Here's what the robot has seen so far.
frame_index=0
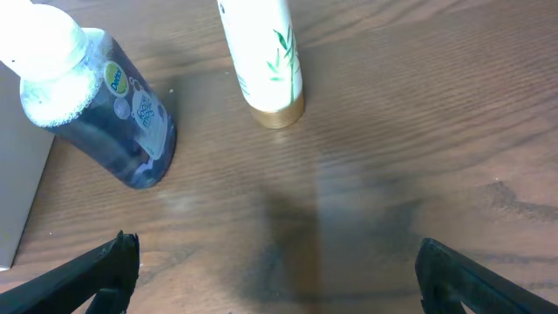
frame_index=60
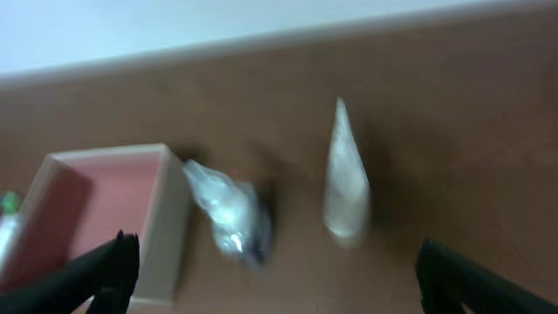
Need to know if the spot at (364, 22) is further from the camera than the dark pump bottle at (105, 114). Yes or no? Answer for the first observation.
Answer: yes
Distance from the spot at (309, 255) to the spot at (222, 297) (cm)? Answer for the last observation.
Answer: 12.4 centimetres
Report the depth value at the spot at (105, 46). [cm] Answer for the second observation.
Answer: 64.2 centimetres
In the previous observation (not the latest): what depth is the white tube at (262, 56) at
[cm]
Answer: 18.7 centimetres
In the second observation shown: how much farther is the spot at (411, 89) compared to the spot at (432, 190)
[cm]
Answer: 9.1 centimetres
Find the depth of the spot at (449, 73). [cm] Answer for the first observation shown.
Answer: 24.4 centimetres
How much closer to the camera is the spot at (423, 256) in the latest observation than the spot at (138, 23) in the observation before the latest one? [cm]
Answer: 28.2 centimetres
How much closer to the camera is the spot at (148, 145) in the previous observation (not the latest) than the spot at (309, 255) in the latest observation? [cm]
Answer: 14.9 centimetres
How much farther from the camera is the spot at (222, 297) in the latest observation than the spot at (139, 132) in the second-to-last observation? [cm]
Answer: 15.3 centimetres
